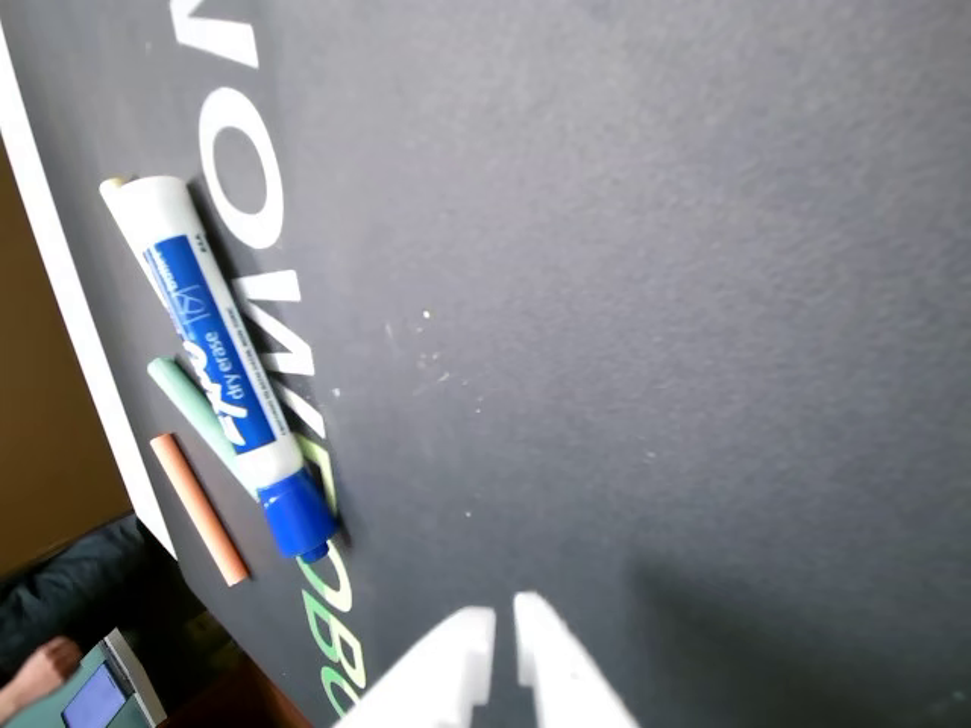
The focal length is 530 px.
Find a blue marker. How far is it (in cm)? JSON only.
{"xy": [153, 211], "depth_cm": 14.6}
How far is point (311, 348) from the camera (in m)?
0.142
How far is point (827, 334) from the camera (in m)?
0.063
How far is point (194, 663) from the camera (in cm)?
202.8
